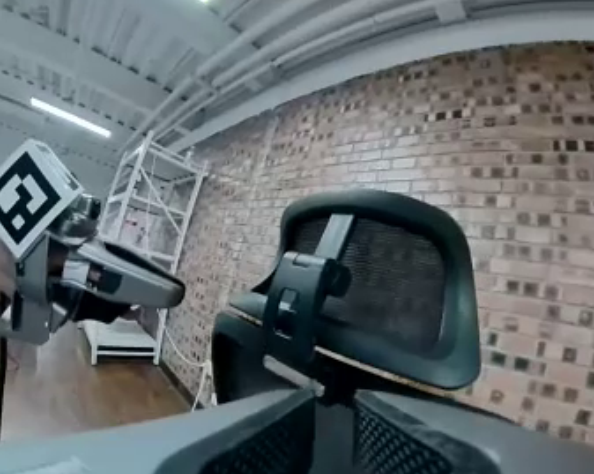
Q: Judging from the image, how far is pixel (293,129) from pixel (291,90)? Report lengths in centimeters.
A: My estimate is 40.9 cm.
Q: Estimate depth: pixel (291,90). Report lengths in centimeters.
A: Looks like 190.5 cm.
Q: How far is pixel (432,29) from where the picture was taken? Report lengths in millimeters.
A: Approximately 1192 mm.
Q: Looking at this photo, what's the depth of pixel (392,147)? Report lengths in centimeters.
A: I'd estimate 116.7 cm.
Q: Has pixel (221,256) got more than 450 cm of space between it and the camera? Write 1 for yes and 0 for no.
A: 0
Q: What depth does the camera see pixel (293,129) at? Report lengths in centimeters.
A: Estimated at 175.3 cm.
